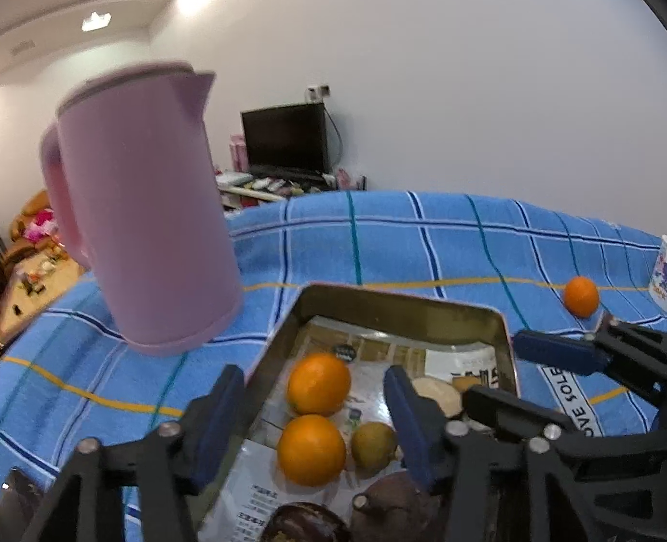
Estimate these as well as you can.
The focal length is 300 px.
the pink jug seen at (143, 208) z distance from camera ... 16.6 cm
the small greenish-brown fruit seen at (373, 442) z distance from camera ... 13.0 cm
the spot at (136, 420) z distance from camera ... 15.3 cm
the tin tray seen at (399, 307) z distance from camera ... 20.6 cm
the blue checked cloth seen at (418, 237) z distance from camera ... 31.2 cm
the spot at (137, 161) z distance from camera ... 15.1 cm
